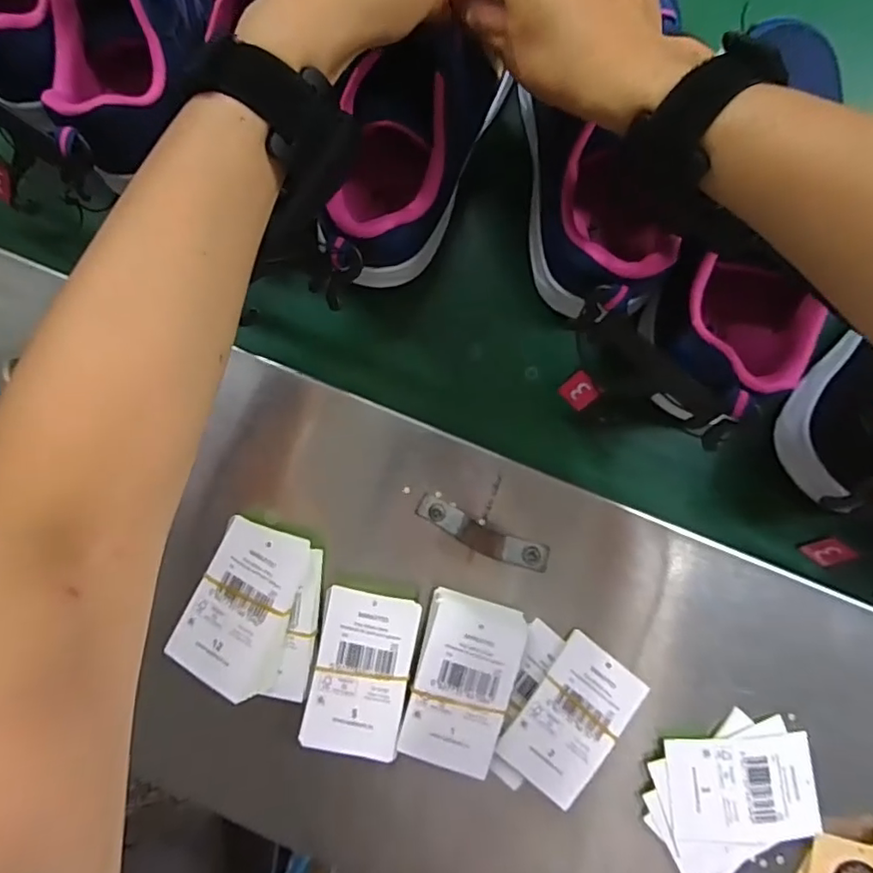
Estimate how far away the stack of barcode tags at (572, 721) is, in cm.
30.7
